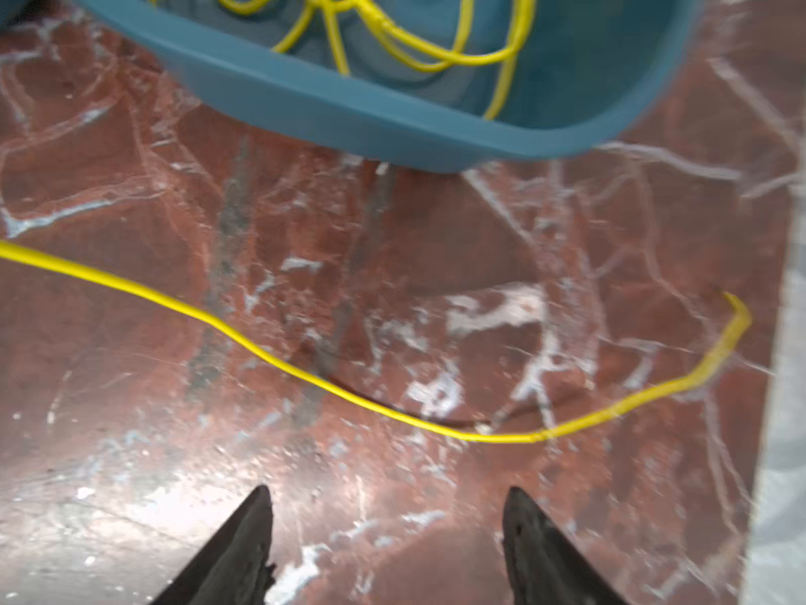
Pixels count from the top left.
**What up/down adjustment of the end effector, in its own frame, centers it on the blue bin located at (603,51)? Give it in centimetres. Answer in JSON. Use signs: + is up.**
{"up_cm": 10.7}

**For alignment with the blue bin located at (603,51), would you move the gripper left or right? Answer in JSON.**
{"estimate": "right"}

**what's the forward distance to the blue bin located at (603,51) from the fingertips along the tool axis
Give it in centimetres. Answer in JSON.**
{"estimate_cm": 7.2}

